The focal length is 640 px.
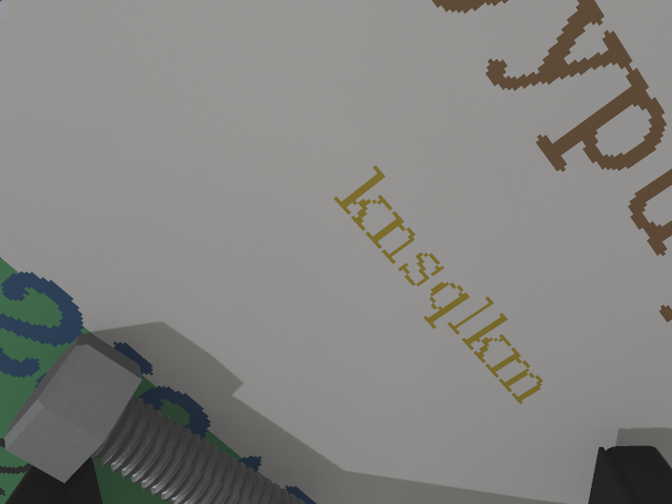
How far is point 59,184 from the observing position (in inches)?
3.76

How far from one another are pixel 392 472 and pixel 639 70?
8.0 centimetres

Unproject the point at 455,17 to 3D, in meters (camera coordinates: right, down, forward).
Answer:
(0.016, -0.031, 0.085)

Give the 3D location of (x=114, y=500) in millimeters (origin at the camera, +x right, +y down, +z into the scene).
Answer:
(-43, 48, 124)

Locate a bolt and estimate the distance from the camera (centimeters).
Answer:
[134,438], 10.1 centimeters

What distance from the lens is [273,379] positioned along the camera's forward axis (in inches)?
4.38

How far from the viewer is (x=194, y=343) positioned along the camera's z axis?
10.8cm

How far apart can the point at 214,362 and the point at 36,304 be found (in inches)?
1.19

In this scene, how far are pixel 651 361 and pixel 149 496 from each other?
95 millimetres

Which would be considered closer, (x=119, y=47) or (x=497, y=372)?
(x=119, y=47)

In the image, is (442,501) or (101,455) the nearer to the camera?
(101,455)

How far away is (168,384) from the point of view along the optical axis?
11.2 cm

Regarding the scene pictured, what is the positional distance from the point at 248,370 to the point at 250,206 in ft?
0.099

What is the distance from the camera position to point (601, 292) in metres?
0.103

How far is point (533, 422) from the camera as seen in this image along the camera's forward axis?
11.5 cm

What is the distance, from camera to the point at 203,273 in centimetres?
10.2

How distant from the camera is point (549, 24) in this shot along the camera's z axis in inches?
3.36
